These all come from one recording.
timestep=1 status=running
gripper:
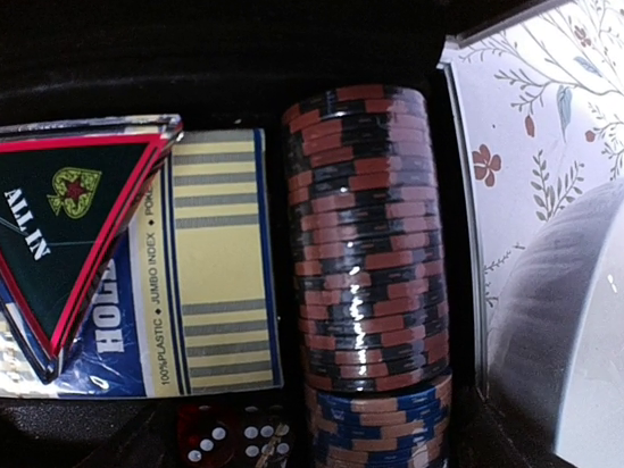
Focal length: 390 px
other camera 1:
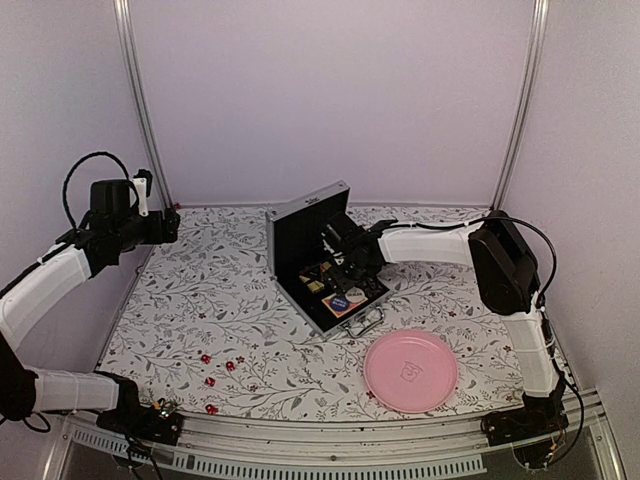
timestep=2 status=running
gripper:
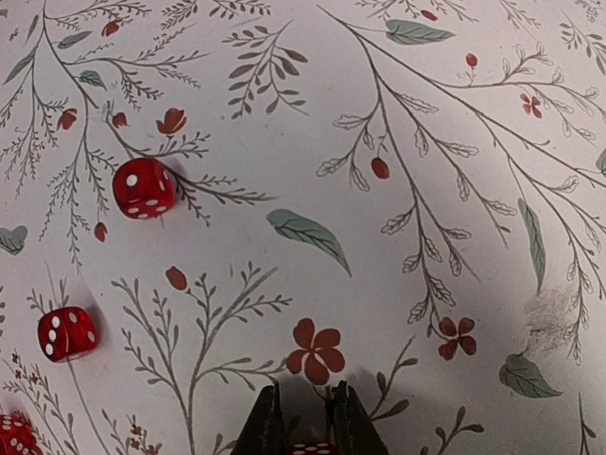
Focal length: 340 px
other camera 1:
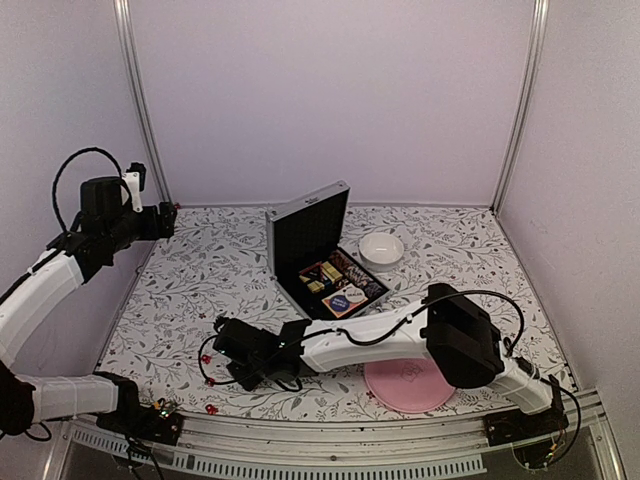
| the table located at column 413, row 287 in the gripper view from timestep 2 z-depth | 10 centimetres |
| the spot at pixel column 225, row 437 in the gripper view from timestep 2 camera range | 9 centimetres |
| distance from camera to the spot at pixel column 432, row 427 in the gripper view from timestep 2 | 9 centimetres |
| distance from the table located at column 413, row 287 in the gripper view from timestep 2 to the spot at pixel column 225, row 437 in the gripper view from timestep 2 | 8 centimetres |
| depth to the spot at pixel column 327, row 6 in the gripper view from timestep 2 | 13 centimetres |
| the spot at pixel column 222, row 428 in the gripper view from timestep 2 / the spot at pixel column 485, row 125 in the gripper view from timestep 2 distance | 14 centimetres |
